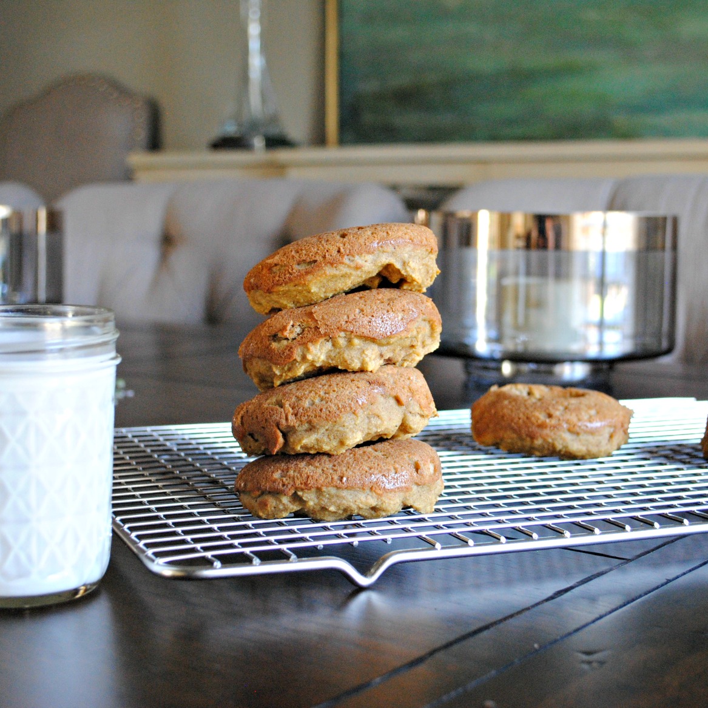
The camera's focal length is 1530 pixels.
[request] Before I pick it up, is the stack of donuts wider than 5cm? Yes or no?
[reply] Yes
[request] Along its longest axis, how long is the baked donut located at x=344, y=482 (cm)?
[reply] 7.9cm
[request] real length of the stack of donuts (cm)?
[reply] 11.5cm
